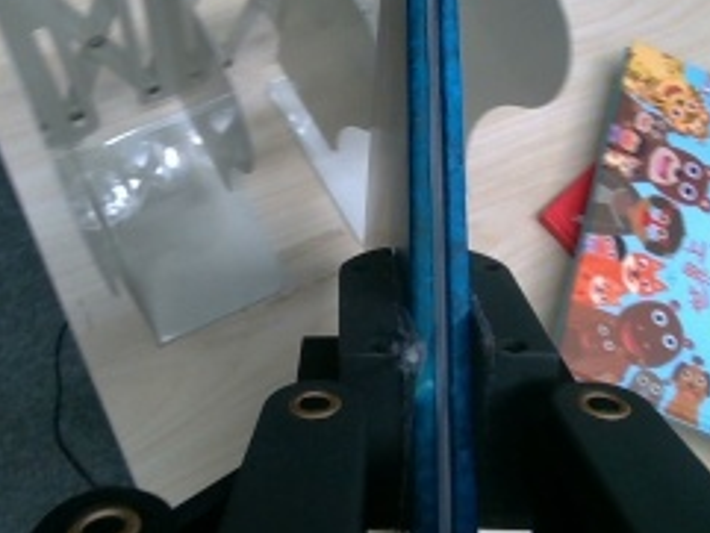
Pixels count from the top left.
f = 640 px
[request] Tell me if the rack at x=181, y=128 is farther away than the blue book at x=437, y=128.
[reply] yes
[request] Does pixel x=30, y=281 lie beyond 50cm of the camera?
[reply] yes
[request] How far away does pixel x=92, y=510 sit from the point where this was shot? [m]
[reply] Somewhere near 0.059m.
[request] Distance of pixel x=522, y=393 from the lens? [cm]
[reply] It's about 7.8cm away.
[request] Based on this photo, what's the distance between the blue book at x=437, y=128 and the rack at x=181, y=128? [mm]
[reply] roughly 353mm
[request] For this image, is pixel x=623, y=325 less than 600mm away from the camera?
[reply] yes
